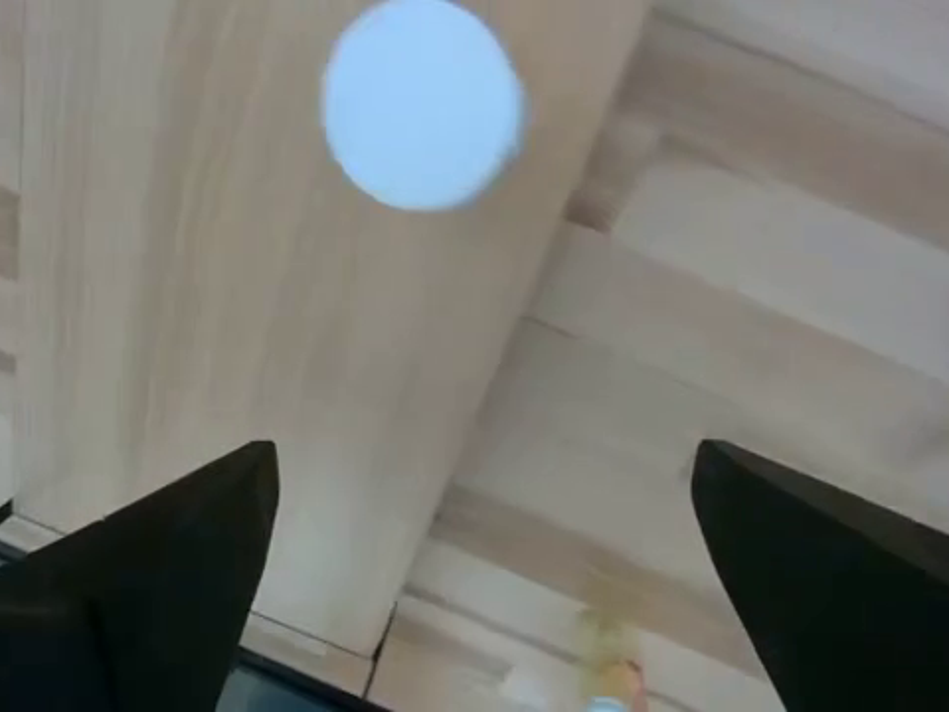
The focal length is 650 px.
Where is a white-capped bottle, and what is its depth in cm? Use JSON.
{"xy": [422, 103], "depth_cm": 14.4}
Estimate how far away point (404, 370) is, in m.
0.246
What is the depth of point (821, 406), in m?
0.268
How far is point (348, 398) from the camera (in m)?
0.255
